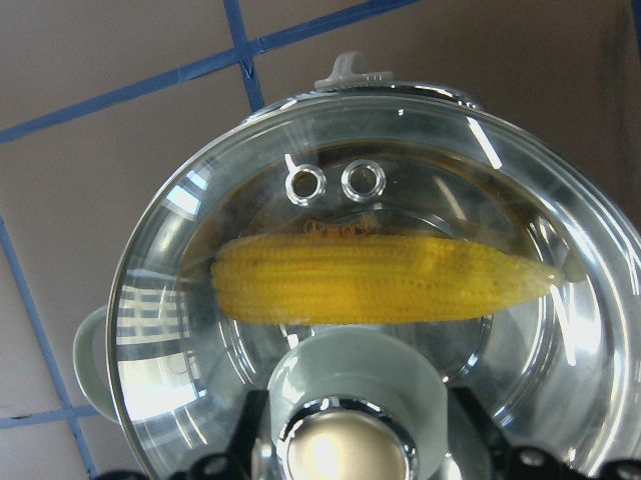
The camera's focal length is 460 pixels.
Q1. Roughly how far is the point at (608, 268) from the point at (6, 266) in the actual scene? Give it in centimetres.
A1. 43.3

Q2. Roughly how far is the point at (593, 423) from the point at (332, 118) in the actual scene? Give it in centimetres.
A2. 17.6

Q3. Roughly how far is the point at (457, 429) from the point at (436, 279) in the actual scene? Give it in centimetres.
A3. 11.1

